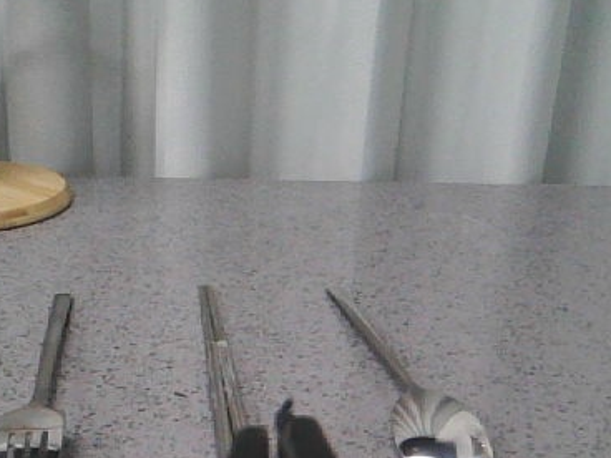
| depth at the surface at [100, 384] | 13.5 inches |
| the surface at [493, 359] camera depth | 15.5 inches |
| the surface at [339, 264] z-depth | 19.8 inches |
